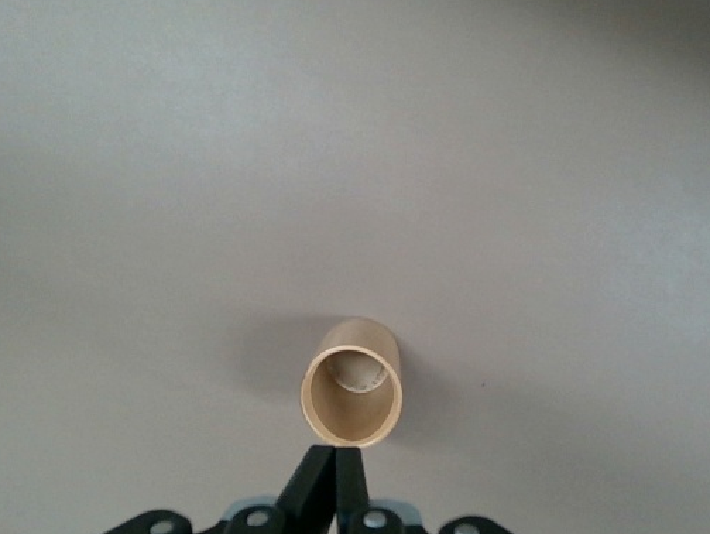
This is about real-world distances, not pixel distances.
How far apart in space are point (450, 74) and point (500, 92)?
0.163ft

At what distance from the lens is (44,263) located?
1.846 ft

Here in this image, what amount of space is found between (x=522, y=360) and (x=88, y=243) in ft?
1.490

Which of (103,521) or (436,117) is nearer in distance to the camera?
(436,117)

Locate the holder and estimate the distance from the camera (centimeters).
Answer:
(350, 397), 54.2 centimeters

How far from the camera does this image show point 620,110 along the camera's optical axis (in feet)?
1.671

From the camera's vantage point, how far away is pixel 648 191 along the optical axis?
51.6 centimetres

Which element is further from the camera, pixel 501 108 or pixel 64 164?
pixel 64 164

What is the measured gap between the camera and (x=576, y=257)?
1.732 ft

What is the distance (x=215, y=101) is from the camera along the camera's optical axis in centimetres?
53.2

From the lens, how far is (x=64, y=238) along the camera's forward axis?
0.558 m

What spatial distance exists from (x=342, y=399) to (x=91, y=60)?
40.8cm

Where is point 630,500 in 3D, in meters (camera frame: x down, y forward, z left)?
(0.245, 0.553, -0.288)

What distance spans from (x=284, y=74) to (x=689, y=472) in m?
0.573

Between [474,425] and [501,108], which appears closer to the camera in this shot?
[501,108]

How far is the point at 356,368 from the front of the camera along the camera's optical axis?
0.553 meters

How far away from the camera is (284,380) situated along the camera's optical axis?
0.561m

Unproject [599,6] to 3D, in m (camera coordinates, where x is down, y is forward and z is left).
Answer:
(-0.241, 0.500, -0.226)
